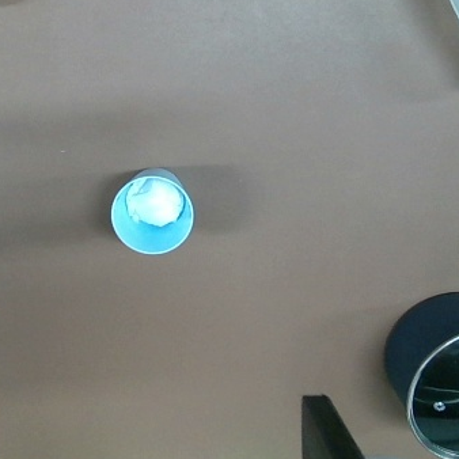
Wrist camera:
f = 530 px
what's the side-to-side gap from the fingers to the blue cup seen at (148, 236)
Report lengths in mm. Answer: Compared with the fingertips, the blue cup seen at (148, 236) sits off to the side by 21 millimetres to the left.
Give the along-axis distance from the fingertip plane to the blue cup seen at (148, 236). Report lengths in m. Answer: Only counting the approach direction, the blue cup seen at (148, 236) is forward of the fingertip plane by 0.370 metres.
